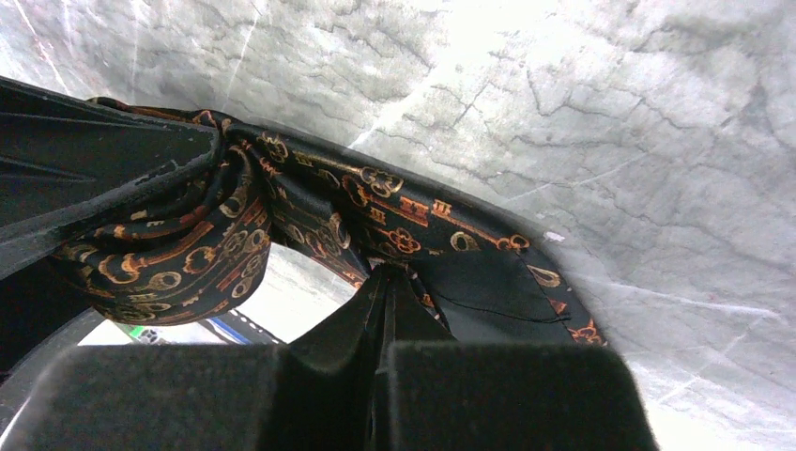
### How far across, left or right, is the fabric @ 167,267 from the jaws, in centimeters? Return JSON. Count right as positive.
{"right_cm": -6.2}

